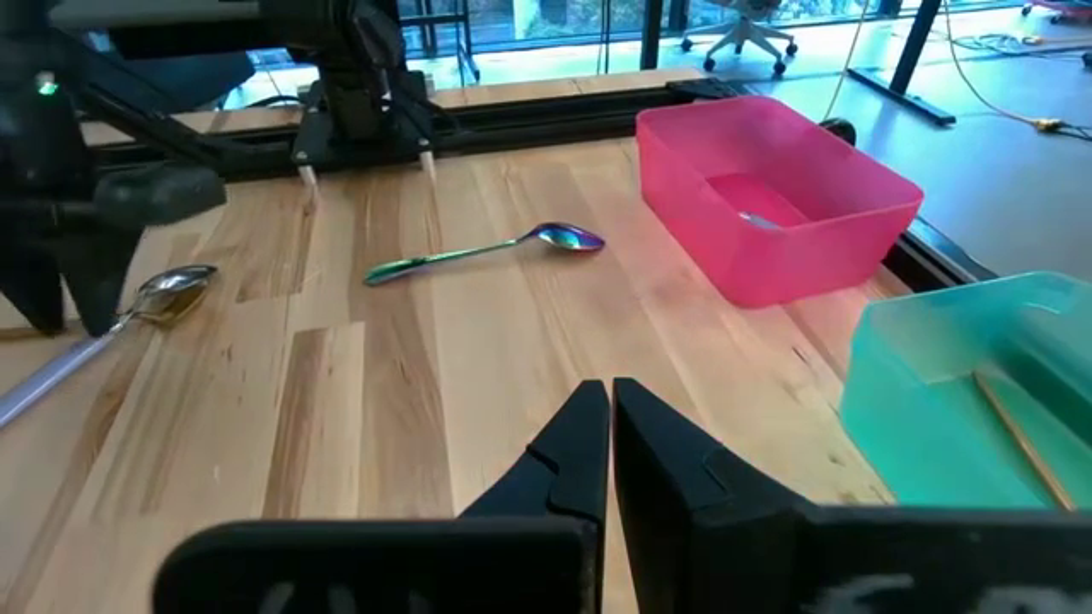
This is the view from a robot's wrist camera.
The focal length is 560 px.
1. Based on the image, is the pink bin at <741, 161> more than 100 millimeters across? Return a boolean.
true
2. Horizontally in the photo, is the path from the pink bin at <741, 161> to the iridescent spoon at <574, 239> to the right or to the left?
left
3. which way does the iridescent spoon at <574, 239> need to move to get to the teal plastic bin at <1002, 330>? left or right?
right
4. In this wrist-camera shot, is the pink bin at <741, 161> to the right or the left of the teal handle at <388, 272>?
right
5. In image coordinates, must the pink bin at <741, 161> move up or down to reach the teal plastic bin at <1002, 330>?
down
6. Seen from the camera, does the pink bin at <741, 161> have to move closer or farther to get over to the teal plastic bin at <1002, 330>?
closer
